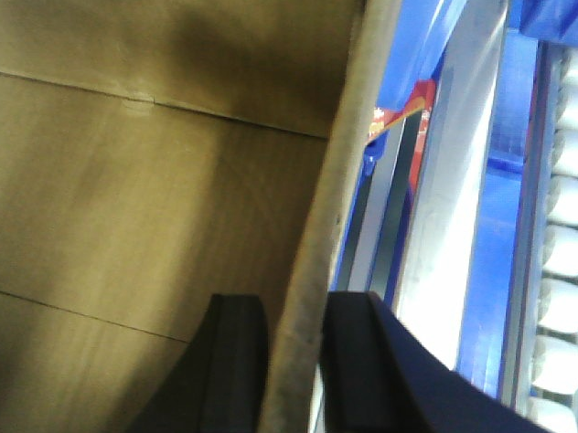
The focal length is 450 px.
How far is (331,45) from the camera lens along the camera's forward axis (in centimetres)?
19.8

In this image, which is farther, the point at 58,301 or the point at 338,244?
the point at 58,301

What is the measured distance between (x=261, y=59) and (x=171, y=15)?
47mm

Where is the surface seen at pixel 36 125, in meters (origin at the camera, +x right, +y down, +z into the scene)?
(-0.172, -0.062, 0.306)

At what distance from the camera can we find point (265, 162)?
0.953ft

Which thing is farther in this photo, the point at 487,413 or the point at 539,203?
the point at 539,203

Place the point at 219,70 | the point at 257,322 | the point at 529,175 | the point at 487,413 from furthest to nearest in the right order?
the point at 529,175, the point at 219,70, the point at 257,322, the point at 487,413

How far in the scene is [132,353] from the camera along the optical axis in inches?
10.38

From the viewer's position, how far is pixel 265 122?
0.964 feet

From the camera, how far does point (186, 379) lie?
8.0 centimetres

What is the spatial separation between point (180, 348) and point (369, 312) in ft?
0.631

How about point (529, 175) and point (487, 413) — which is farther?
point (529, 175)

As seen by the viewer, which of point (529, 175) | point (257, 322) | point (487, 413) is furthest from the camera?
point (529, 175)

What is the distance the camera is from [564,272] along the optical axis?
0.278 meters

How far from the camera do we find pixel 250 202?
28.5 cm

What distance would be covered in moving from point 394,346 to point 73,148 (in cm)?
28.0

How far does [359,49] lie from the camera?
0.112 m

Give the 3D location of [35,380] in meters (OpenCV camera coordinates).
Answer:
(-0.146, 0.094, 0.263)

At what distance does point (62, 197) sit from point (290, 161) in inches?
5.86

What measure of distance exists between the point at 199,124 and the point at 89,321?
140 millimetres

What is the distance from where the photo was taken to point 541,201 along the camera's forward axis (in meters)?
0.310

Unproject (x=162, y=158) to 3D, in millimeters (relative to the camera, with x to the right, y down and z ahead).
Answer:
(-84, -38, 297)

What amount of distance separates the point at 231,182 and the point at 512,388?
214mm
